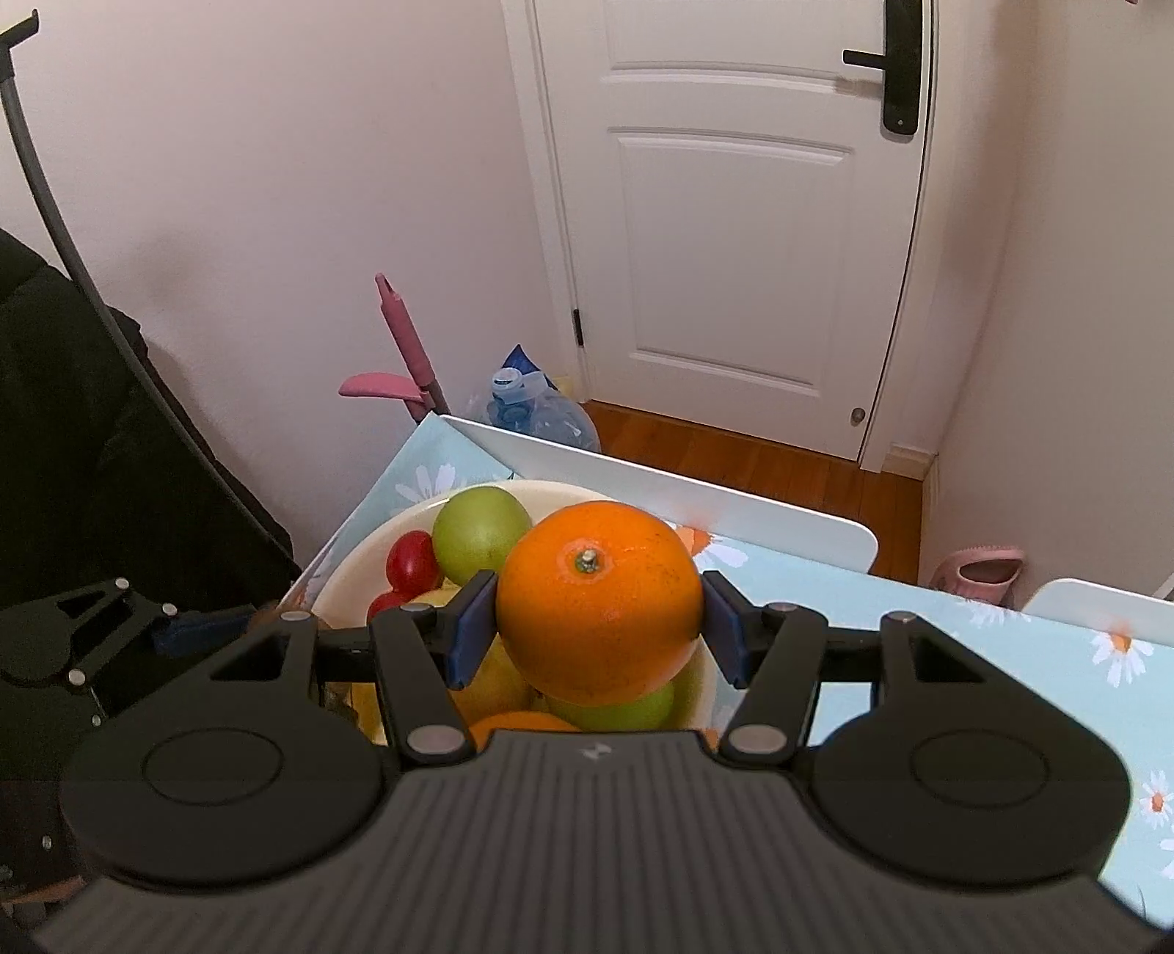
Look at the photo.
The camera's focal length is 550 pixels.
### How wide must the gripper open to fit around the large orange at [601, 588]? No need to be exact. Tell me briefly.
Close to 0.05 metres.

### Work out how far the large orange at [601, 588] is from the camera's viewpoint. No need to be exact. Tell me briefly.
It's about 0.12 metres away.

